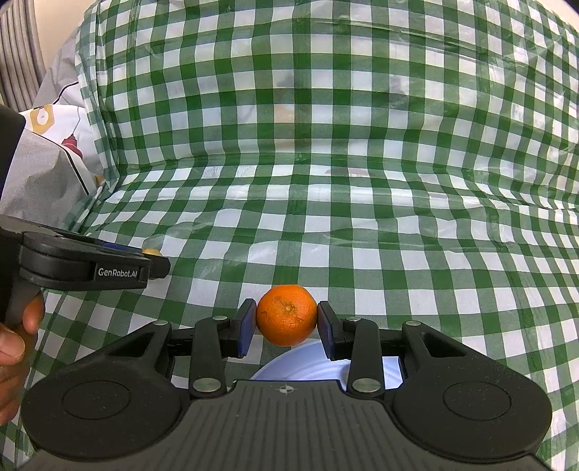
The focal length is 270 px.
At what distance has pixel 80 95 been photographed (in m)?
0.354

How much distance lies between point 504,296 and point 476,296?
4.7cm

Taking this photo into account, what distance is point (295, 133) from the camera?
0.414 m

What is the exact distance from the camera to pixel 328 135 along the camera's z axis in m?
0.410

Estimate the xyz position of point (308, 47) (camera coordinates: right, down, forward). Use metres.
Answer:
(0.032, -0.287, 0.325)

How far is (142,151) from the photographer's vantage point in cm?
44.3

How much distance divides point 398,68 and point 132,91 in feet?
1.475

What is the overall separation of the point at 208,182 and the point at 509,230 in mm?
497

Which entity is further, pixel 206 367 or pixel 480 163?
pixel 480 163

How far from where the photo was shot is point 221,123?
413 millimetres

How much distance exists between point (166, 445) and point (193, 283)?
27.4 centimetres

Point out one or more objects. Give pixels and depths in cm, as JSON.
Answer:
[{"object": "white plate", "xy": [311, 366], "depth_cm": 21.7}, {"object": "orange", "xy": [287, 315], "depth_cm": 13.1}]

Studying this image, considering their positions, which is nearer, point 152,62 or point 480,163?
point 152,62

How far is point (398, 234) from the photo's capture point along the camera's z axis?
0.325 metres

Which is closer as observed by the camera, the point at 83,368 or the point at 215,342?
the point at 83,368

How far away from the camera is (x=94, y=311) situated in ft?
0.858

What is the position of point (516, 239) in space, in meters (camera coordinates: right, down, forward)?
(0.362, -0.005, 0.312)

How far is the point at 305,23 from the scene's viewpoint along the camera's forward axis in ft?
0.982
